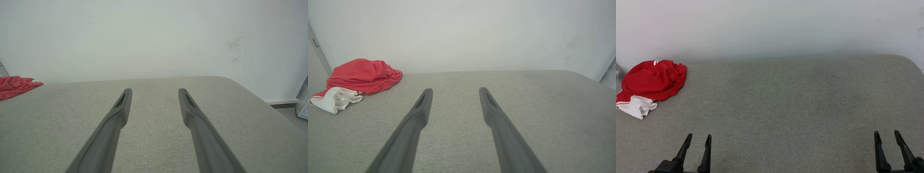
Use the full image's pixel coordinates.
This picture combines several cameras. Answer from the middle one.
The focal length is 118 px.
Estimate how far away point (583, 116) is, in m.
0.275
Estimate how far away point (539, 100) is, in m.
0.319
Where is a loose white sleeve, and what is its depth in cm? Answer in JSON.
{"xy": [334, 102], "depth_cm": 25.6}
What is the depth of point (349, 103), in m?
0.288
